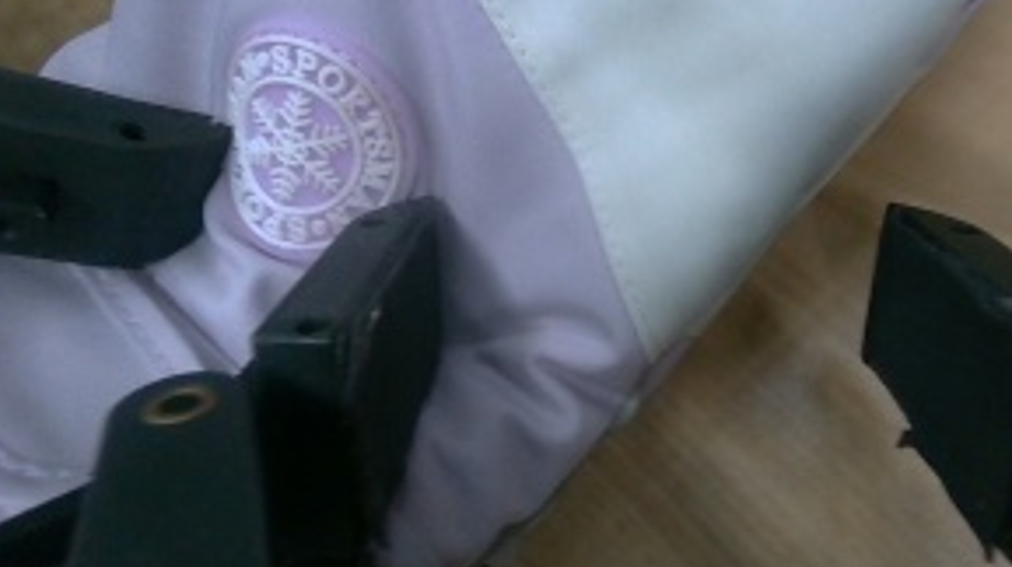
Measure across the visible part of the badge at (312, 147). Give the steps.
Actual span: about 2.2 cm
Edges: (236, 147), (404, 147)
Apparent span = 404 - 236 = 168 px
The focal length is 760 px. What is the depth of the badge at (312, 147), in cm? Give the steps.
Depth = focal length * actual span / apparent span = 760 * 2.2 / 168 = 10.0 cm
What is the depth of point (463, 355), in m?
0.09
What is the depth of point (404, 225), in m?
0.08
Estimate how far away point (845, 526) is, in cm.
10.9
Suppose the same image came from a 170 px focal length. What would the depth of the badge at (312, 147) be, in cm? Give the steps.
Depth = focal length * actual span / apparent span = 170 * 2.2 / 168 = 2.2 cm
